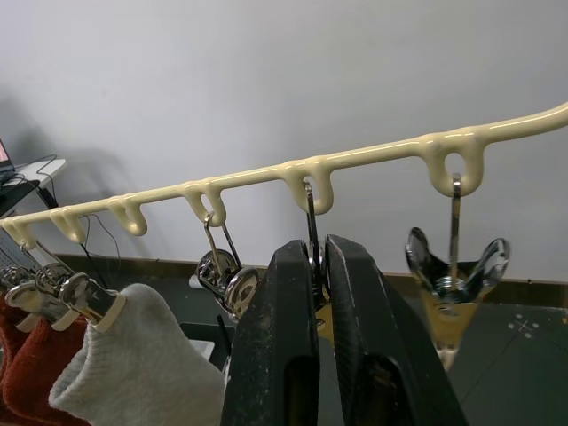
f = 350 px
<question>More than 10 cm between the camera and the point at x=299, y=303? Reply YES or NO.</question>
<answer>NO.</answer>
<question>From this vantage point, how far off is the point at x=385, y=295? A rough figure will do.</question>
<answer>7 cm.</answer>
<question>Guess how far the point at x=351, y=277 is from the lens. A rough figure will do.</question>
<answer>8 cm.</answer>
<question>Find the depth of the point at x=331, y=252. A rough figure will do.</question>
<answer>9 cm.</answer>
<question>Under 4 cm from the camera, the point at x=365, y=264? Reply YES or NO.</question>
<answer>NO.</answer>
